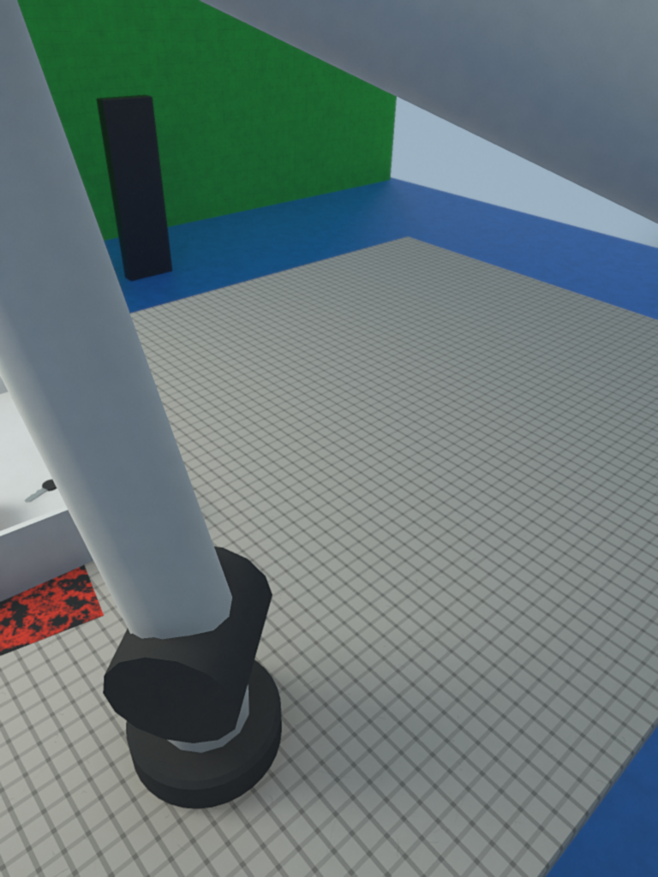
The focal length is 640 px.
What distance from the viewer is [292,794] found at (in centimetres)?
47.3

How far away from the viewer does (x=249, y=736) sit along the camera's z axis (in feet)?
1.55

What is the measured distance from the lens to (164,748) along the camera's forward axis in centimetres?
46.3

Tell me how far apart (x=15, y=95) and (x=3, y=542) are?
44.5 centimetres

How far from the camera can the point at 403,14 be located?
207 mm

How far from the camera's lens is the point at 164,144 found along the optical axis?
4.02 metres

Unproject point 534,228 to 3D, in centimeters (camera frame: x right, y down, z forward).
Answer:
(143.5, -147.1, 448.1)

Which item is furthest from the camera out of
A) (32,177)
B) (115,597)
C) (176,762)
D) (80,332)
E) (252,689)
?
(252,689)

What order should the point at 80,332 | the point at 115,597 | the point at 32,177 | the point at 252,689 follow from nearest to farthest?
the point at 32,177
the point at 80,332
the point at 115,597
the point at 252,689

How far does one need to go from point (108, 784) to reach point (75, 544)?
23.8 centimetres

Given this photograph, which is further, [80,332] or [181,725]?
[181,725]

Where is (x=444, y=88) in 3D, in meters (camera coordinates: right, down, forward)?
(0.040, -0.122, 0.224)

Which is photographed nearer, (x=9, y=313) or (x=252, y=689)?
(x=9, y=313)

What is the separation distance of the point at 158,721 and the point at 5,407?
0.62 metres

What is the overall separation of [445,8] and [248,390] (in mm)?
769

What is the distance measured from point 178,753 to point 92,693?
0.12 meters

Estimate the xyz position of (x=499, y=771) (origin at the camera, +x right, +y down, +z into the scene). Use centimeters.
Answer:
(13.1, 25.5, 49.2)

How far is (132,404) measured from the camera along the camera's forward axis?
12.60 inches

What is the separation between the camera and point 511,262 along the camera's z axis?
3.88 m

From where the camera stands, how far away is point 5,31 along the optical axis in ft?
0.79

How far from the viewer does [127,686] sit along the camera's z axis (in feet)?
1.31

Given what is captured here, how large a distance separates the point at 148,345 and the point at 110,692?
0.75 meters
